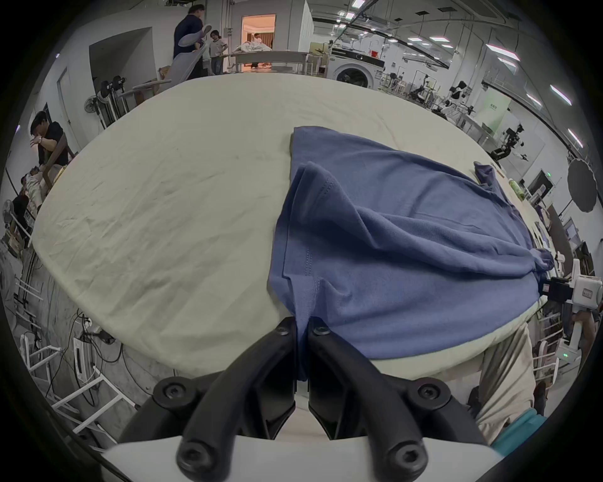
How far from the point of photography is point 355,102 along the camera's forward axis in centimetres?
40.5

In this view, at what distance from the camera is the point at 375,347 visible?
5.30 inches

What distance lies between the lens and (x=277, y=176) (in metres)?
0.181

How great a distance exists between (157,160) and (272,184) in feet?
0.605

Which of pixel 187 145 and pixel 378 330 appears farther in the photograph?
pixel 187 145

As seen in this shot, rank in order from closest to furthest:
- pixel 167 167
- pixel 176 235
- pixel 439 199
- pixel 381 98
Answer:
1. pixel 176 235
2. pixel 167 167
3. pixel 439 199
4. pixel 381 98

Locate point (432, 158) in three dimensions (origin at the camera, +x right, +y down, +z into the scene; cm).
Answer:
(26.8, -17.1, 27.5)

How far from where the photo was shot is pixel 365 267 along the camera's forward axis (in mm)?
164

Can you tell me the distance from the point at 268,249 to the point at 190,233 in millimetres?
71

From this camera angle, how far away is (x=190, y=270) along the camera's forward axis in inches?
5.00

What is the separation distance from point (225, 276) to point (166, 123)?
0.387 metres

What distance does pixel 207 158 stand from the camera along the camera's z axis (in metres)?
0.185

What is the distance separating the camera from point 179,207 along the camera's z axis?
0.145 metres

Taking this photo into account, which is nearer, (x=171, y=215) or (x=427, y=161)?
(x=171, y=215)

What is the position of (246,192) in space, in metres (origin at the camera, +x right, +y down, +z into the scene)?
(-0.055, -0.048, 0.165)

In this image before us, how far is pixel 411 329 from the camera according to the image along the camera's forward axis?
0.468 feet

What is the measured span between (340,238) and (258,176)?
0.346 feet

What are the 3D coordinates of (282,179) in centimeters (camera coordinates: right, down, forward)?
(-2.1, -6.5, 18.0)

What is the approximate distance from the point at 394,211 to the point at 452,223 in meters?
0.113

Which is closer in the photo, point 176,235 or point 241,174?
point 176,235

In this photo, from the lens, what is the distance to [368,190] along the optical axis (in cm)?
20.7

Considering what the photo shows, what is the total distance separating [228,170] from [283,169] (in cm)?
6.2

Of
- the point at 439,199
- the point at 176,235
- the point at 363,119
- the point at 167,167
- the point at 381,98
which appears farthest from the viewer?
the point at 381,98
